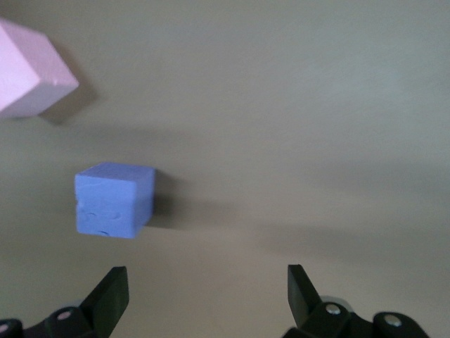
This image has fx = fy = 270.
In image terms, which way, right or left, should the gripper shift to go from the pink block seen at (x=36, y=79) over to the light blue block seen at (x=113, y=191)?
right

If you tore the picture into two strips with a vertical tear separating the light blue block seen at (x=113, y=191) from the pink block seen at (x=36, y=79), which strip would the light blue block seen at (x=113, y=191) be on, the right or left strip?
right

